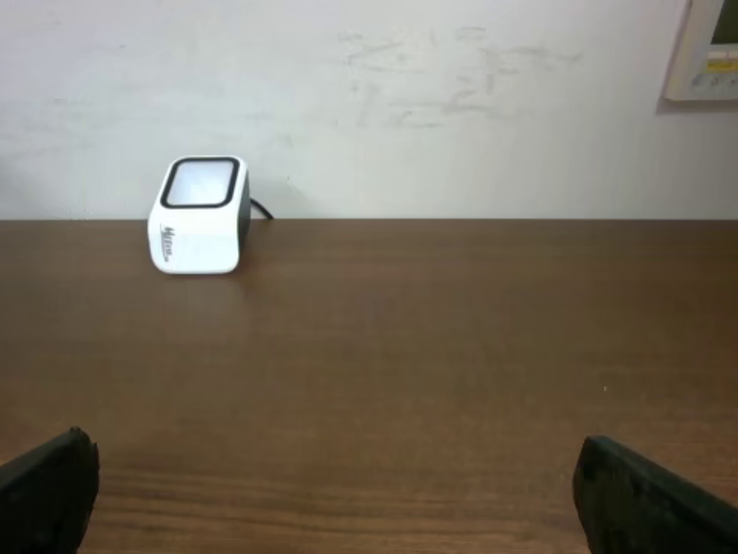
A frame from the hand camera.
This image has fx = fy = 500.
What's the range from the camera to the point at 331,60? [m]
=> 0.539 meters
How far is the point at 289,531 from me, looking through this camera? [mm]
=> 261 millimeters
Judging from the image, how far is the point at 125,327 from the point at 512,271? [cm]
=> 37.0 centimeters
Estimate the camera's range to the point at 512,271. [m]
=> 0.512 meters
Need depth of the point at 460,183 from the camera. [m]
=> 0.610 meters
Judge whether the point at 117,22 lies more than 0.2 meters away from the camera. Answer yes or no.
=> Yes
